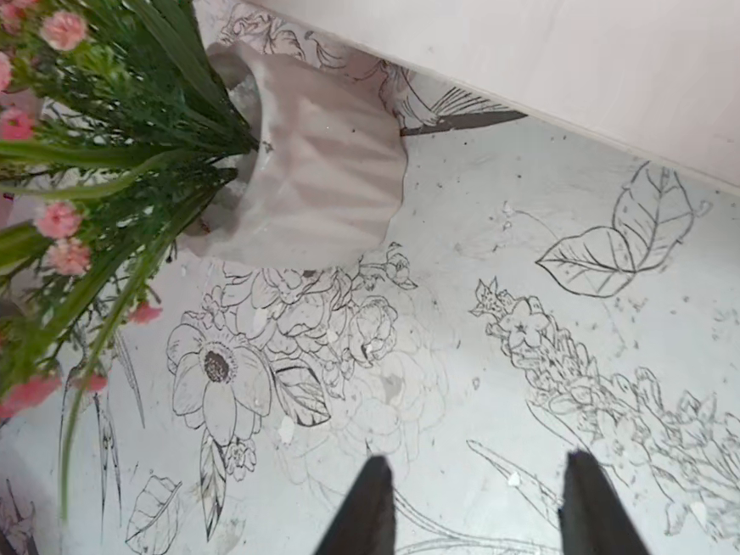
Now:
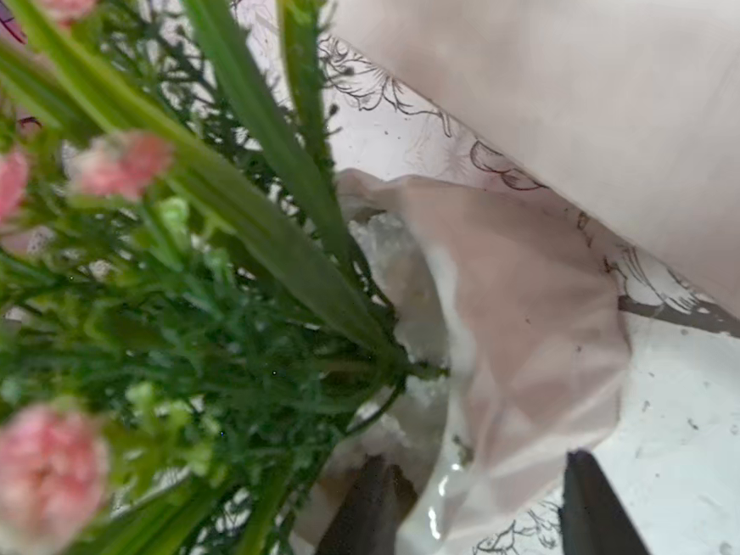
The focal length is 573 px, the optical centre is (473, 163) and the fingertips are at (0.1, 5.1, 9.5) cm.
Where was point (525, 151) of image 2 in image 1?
[307, 16]
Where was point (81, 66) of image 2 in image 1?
out of view
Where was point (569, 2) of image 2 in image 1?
out of view
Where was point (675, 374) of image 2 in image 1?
[430, 162]
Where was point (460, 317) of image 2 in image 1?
[267, 92]
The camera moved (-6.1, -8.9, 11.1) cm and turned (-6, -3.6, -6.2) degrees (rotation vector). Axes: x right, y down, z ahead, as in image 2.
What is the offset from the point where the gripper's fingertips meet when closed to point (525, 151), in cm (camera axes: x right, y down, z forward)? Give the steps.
Match in image 1: (307, 16)
Lens distortion: small, but non-square pixels can throw off triangulation
Depth by eye: about 13.1 cm
Right of the camera = (x - centre x) * depth / focal length = (525 - 473) * 13.1 / 573 = 1.2 cm
Down from the camera = (y - centre y) * depth / focal length = (151 - 163) * 13.1 / 573 = -0.3 cm
From the fingertips = (right, down, depth) - fingertips = (1.2, -0.3, 13.1) - (0.1, 5.1, 9.5) = (1.1, -5.4, 3.6) cm
Between the fingers? no
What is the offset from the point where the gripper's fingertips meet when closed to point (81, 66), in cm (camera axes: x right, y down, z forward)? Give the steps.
Match in image 1: out of view, so can't triangulate
Depth by eye: about 8.1 cm
Right of the camera = (x - centre x) * depth / focal length = (81 - 473) * 8.1 / 573 = -5.5 cm
Down from the camera = (y - centre y) * depth / focal length = (66 - 163) * 8.1 / 573 = -1.4 cm
From the fingertips = (right, down, depth) - fingertips = (-5.5, -1.4, 8.1) - (0.1, 5.1, 9.5) = (-5.6, -6.5, -1.4) cm
Between the fingers? no
